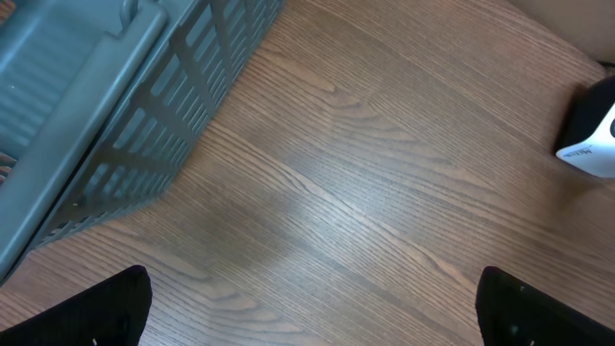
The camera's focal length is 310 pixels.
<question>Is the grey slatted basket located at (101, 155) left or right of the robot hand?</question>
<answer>left</answer>
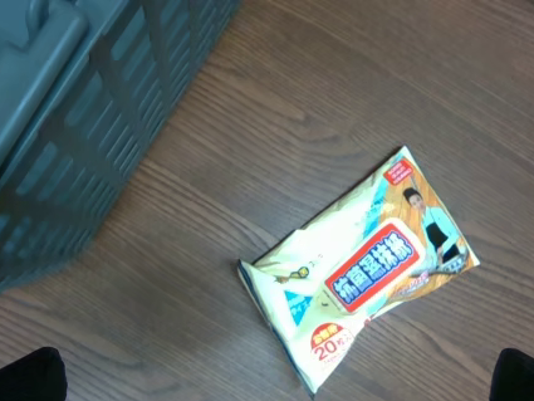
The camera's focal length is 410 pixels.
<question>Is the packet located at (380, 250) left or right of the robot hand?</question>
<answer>right</answer>
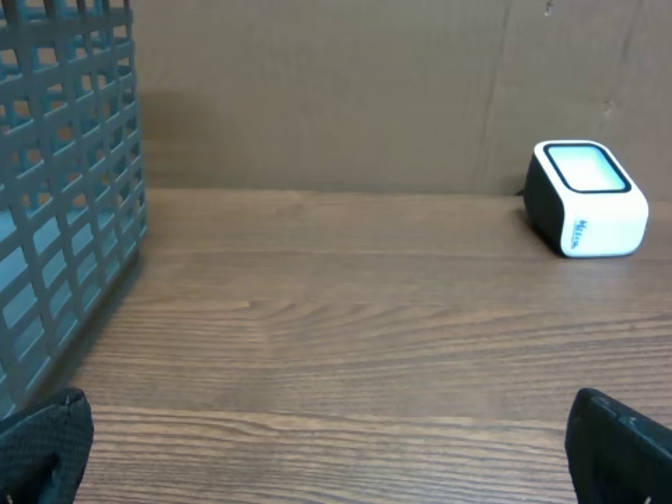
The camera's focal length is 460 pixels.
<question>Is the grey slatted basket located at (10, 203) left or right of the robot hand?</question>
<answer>left</answer>
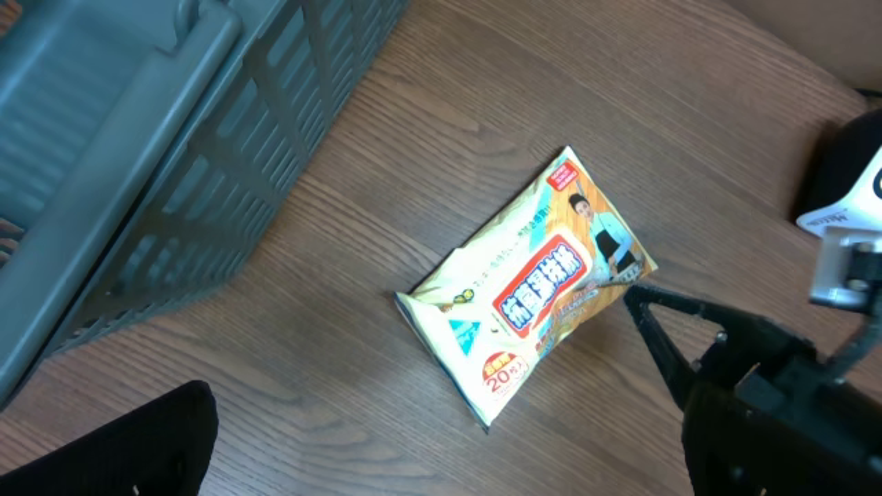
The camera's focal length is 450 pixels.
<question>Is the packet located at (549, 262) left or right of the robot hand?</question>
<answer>right</answer>
